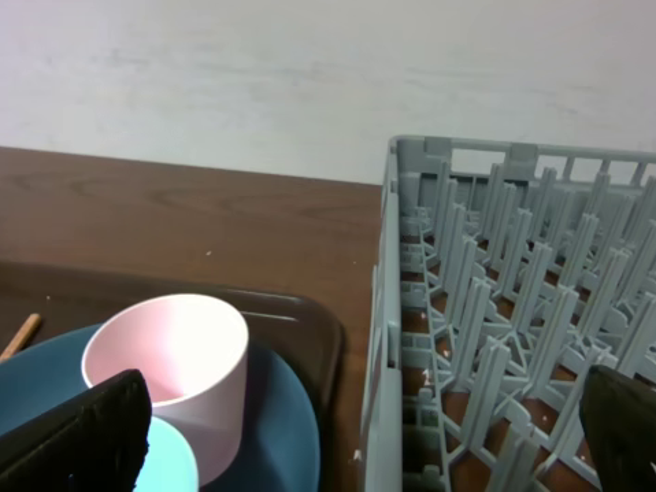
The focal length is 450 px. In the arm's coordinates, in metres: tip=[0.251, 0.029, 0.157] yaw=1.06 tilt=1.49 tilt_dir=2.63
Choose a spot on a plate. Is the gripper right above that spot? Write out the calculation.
Plate: pixel (34, 381)
Going straight down, the gripper lands: below the image
Offset right in the image ≈ -0.180 m
Offset up in the image ≈ 0.115 m
Image right, in the arm's axes = (cos(yaw), sin(yaw)) = (cos(1.06), sin(1.06)) = (0.489, 0.872)
Image up, in the arm's axes = (-sin(yaw), cos(yaw)) = (-0.872, 0.489)
Move = offset right · image right + offset up · image up = -0.180 · (0.489, 0.872) + 0.115 · (-0.872, 0.489) = (-0.188, -0.101) m
Target = tip + move = (0.251, 0.029) + (-0.188, -0.101) = (0.063, -0.072) m
Length of the move = √((-0.188)² + (-0.101)²) = 0.213 m
Lined up (within 0.02 m)? 0.213 ≥ 0.02, so no
